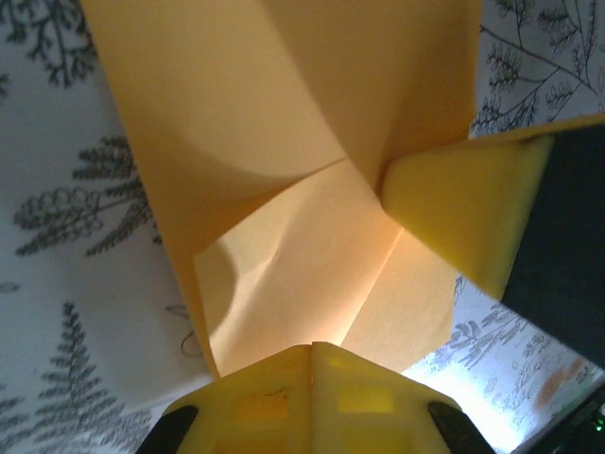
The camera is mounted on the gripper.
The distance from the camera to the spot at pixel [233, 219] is 8 centimetres.
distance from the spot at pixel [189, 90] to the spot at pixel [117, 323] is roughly 5 centimetres
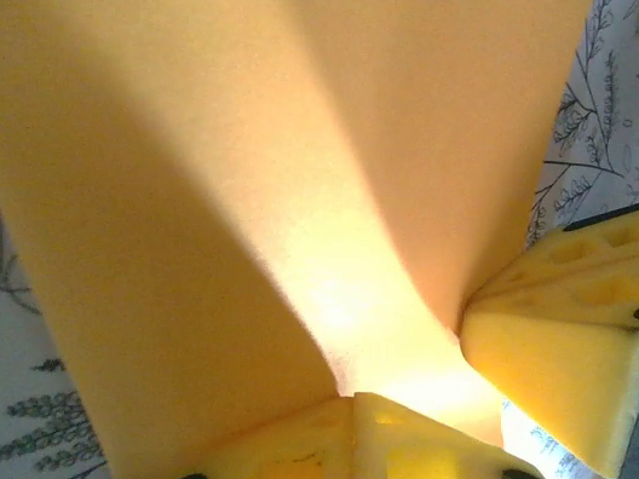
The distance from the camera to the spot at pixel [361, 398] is 9 centimetres.
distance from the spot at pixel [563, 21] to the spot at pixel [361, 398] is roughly 9 centimetres
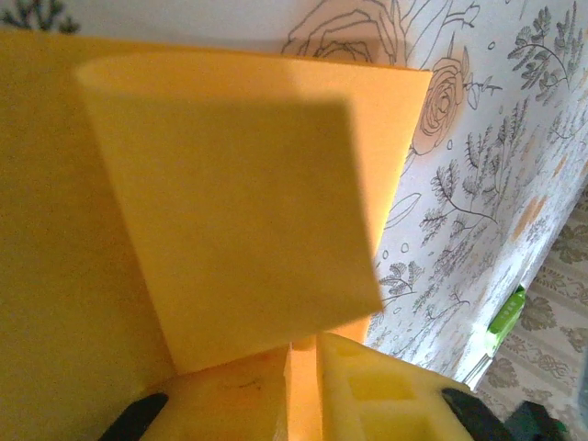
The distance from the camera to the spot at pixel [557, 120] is 21 centimetres.
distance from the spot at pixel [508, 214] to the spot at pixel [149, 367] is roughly 22 centimetres
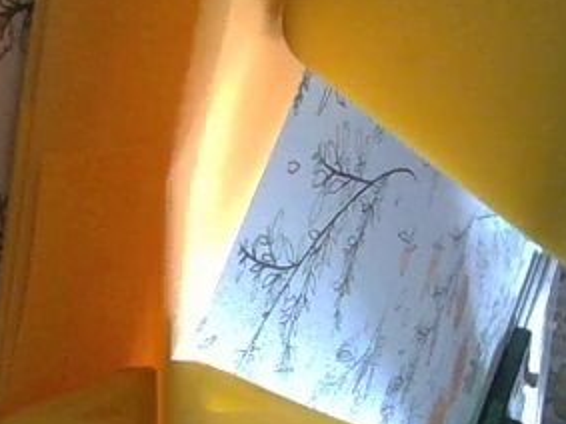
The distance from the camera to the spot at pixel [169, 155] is 8 centimetres.
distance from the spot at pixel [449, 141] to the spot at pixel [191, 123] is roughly 3 centimetres
